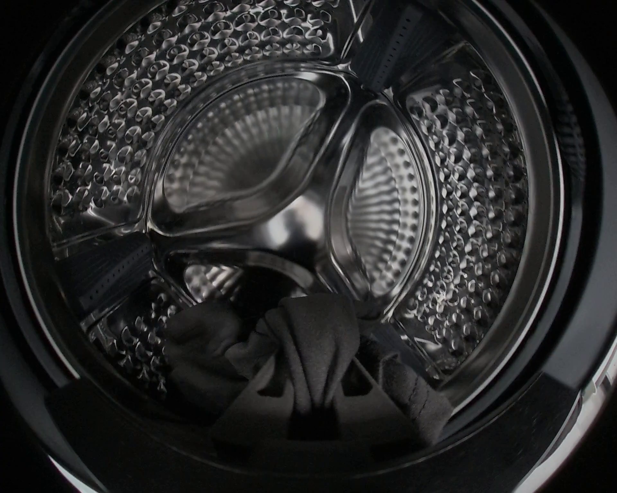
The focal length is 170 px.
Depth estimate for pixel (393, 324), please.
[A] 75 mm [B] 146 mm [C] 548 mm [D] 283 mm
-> [D]
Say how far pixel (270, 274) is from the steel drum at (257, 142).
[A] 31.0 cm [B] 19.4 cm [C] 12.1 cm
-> [B]
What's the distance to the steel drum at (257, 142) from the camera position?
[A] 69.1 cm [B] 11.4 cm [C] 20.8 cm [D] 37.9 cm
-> [C]
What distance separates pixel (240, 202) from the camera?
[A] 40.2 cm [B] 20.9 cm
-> [B]
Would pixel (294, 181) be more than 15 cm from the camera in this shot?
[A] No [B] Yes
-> [B]
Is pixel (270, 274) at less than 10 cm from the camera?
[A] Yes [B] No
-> [B]
